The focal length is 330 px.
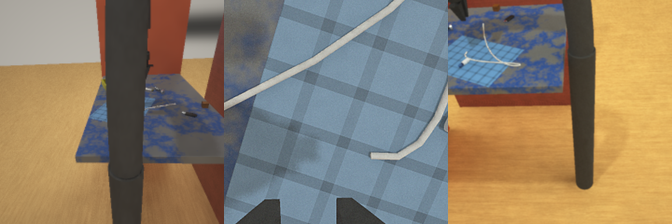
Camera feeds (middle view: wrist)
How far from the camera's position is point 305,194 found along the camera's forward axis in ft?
0.73

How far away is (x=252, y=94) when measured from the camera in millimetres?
204

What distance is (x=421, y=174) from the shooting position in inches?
8.79

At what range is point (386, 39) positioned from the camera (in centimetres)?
20.4

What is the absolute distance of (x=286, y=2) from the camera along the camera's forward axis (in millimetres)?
197

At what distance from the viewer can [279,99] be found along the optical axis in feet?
0.69

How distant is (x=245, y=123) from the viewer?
21.3cm

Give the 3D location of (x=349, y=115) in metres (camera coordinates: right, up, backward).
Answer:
(0.008, -0.002, -0.213)

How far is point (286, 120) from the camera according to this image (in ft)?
0.70

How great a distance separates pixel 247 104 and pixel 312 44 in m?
0.06

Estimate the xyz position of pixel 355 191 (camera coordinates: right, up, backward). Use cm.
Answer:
(1.3, -5.3, -22.4)

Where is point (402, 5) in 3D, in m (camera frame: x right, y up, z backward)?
(0.039, 0.063, -0.200)

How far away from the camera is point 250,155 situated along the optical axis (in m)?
0.22
